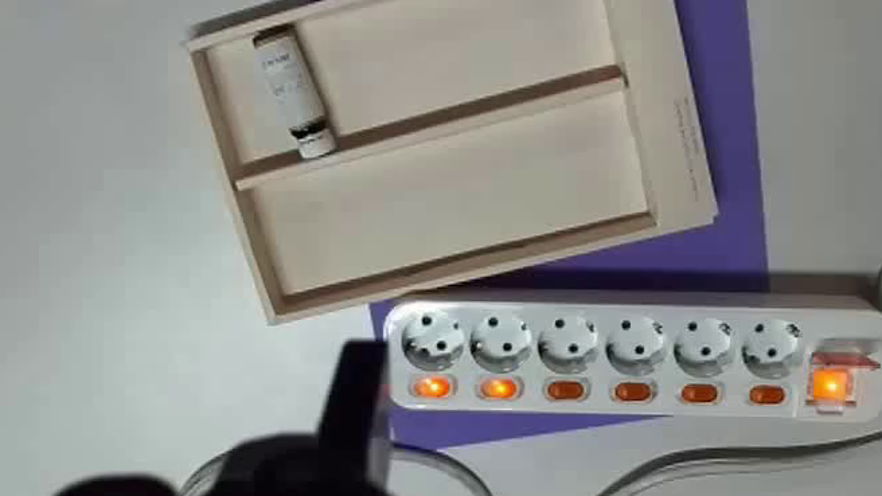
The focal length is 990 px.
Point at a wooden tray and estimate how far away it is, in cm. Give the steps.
Position in the image: (655, 71)
Endpoints: (224, 175), (687, 64)
Apparent span = √((687 - 224)² + (175 - 64)²) = 476 px
True span ≈ 28.8 cm
Distance from the camera = focal length · true span / apparent span = 990 · 28.8 / 476 = 59.9 cm
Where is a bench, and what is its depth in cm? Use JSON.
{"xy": [12, 227], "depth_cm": 62.3}
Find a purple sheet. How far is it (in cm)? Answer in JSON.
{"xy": [733, 106], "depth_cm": 60.4}
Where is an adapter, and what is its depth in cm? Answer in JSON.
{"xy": [636, 363], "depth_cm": 61.9}
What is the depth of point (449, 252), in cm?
62.6
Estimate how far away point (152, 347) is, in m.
0.646
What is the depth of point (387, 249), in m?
0.626
